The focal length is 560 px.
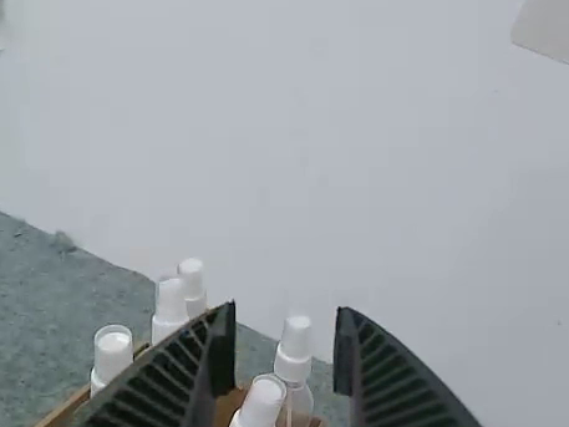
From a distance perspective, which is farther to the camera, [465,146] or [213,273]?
[213,273]

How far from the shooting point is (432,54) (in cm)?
45.9

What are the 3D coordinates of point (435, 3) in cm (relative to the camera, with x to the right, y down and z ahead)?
(12.1, -17.0, 44.9)

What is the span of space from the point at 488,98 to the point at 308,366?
10.38 inches

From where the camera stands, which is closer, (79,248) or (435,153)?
(435,153)

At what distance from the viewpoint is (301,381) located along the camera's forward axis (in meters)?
0.34

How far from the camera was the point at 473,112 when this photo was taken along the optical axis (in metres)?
0.46

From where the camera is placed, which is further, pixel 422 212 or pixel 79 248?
pixel 79 248

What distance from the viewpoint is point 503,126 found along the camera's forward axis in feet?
1.48

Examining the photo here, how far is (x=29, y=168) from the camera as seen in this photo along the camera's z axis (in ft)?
2.16

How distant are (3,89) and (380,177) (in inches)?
17.37

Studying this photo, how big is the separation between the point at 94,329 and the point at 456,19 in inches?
16.35

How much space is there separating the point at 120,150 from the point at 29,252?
15.2 centimetres

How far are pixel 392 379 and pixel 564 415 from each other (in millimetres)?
468

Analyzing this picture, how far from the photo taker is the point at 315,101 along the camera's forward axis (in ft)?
1.67

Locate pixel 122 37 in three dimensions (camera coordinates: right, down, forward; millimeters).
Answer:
(-164, -178, 575)

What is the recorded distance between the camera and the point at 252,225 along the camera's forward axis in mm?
567

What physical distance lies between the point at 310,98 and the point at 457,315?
0.24 m

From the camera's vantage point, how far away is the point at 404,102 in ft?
1.56

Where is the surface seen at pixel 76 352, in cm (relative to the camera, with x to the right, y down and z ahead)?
(-17.7, 11.9, 48.7)

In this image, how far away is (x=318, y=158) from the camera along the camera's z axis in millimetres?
521
